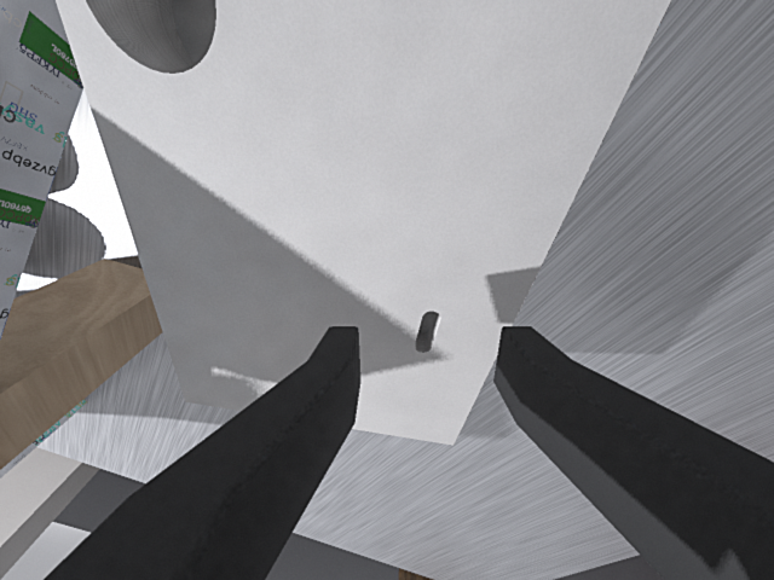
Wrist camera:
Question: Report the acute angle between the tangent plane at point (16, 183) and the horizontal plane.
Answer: 90 deg

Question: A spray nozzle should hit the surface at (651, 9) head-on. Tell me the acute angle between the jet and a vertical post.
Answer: 0 deg

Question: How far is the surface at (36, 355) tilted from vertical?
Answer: 0 deg

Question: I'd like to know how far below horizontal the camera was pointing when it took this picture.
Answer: 59 deg

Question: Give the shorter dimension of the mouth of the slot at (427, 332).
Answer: 7 mm

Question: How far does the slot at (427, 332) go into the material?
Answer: 13 mm

